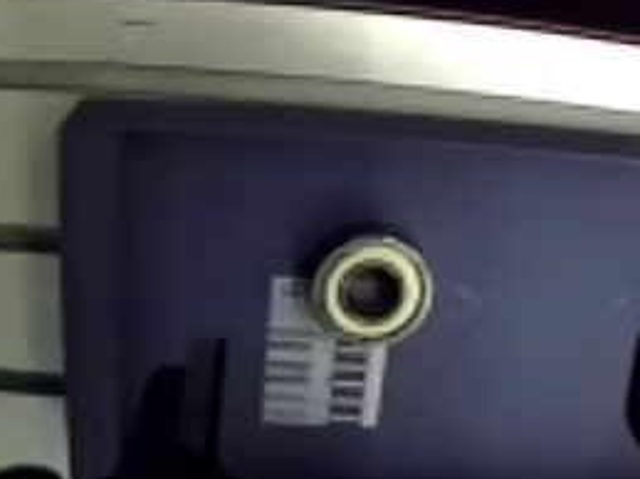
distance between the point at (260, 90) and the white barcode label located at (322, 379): 4 inches
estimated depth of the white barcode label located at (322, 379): 11 inches
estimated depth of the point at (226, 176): 10 inches
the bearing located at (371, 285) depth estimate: 11 inches
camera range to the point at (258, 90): 10 inches
